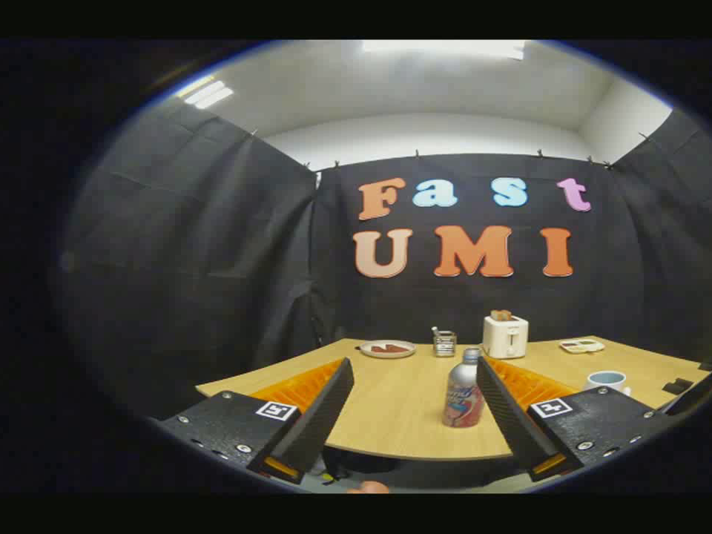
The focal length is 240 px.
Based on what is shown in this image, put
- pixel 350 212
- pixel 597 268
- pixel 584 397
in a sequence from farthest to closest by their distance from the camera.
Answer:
pixel 350 212, pixel 597 268, pixel 584 397

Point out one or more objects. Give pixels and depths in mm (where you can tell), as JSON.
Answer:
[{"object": "small white square", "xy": [276, 410], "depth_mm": 76}, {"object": "bottle", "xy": [463, 397]}]

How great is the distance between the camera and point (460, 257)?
3.148ft

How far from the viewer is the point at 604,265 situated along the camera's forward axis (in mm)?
658

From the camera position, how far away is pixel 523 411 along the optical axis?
6.2cm

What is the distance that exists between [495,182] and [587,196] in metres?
0.51

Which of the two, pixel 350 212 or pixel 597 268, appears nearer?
pixel 597 268

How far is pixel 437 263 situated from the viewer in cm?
99.9

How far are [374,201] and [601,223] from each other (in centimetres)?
116.0

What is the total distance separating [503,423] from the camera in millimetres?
73

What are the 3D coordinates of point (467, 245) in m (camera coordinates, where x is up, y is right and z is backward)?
(0.112, 0.470, -0.954)

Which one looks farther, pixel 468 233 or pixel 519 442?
pixel 468 233

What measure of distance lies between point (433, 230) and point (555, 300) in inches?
25.83

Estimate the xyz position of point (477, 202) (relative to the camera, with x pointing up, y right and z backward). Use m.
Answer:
(0.343, 0.532, -0.964)

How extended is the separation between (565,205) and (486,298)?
65.5 cm

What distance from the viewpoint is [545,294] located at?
776 mm

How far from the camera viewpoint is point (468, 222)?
3.176 feet

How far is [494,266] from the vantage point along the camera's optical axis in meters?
0.89
